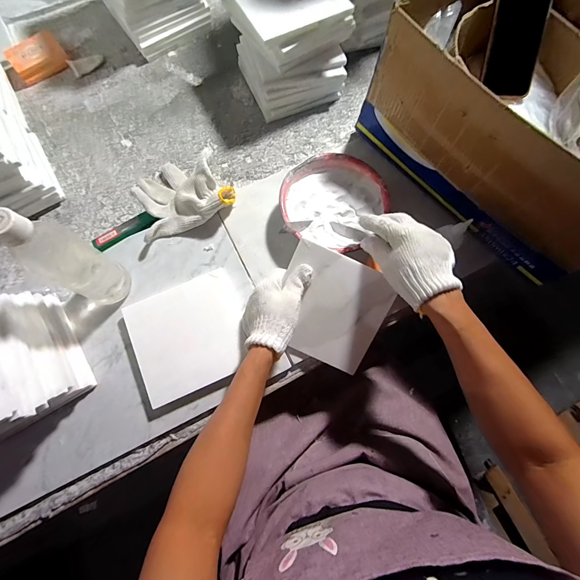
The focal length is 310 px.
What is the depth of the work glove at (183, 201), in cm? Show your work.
Endpoints: (145, 235), (235, 200)
True size ~ 16.0 cm
Size in pixels = sqrt((235 - 145)**2 + (235 - 200)**2) = 97 px
Depth = focal length * true size / size in pixels = 310 * 16.0 / 97 = 51.1 cm
